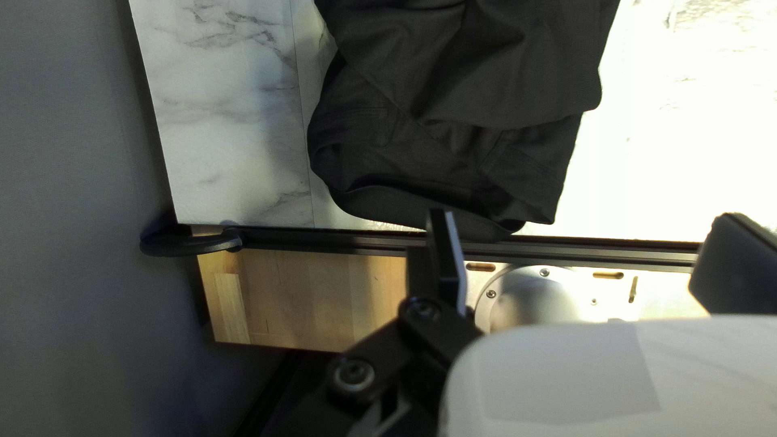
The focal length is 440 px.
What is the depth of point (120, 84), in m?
0.422
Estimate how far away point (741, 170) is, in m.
0.358
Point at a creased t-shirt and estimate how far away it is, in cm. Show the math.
Location: (462, 87)
Edge pixels: (311, 120), (579, 120)
Size in pixels = 579 - 311 = 268 px
True size ≈ 21.4 cm
Distance = focal length × true size / size in pixels = 440 × 21.4 / 268 = 35.1 cm
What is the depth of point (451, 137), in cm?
36.0
